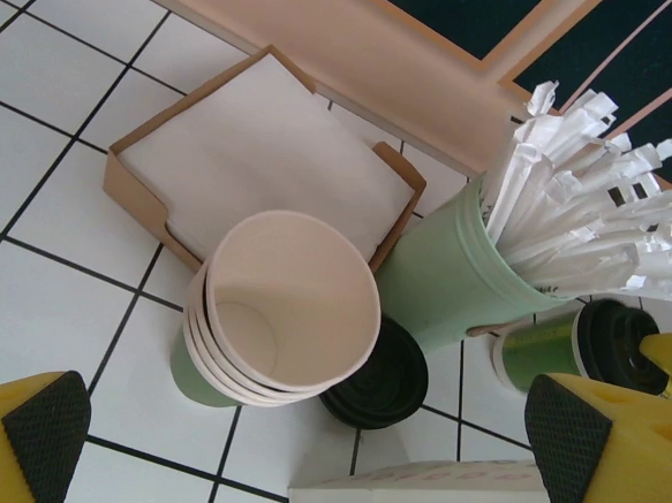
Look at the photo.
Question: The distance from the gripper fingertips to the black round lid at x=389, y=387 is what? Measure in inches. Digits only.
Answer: 11.5

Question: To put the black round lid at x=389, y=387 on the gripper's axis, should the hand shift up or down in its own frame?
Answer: down

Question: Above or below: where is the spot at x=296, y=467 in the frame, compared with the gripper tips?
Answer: below

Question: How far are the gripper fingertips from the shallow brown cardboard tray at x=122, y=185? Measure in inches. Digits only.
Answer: 11.1

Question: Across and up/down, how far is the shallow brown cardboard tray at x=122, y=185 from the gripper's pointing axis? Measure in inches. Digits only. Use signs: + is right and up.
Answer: (-5.3, -1.9)

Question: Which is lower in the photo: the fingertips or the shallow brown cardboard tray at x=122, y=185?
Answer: the fingertips

